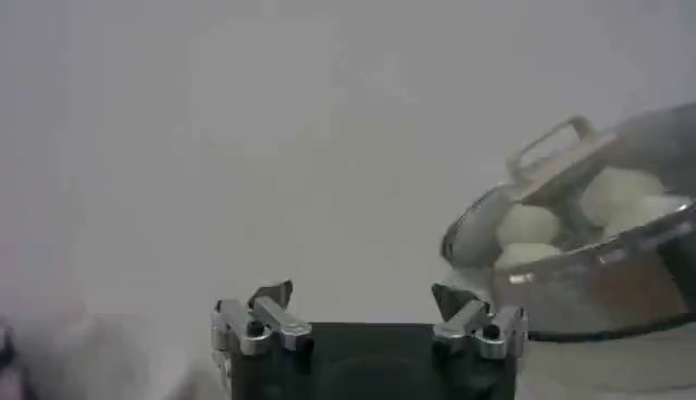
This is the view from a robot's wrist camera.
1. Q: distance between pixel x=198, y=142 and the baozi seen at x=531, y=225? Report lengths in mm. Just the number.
570
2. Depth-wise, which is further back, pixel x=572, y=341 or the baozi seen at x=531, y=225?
baozi seen at x=531, y=225
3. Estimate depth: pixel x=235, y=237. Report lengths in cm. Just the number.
68.8
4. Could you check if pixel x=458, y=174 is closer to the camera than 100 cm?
Yes
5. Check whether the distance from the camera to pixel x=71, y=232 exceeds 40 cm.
Yes
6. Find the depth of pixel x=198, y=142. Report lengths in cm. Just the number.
66.9
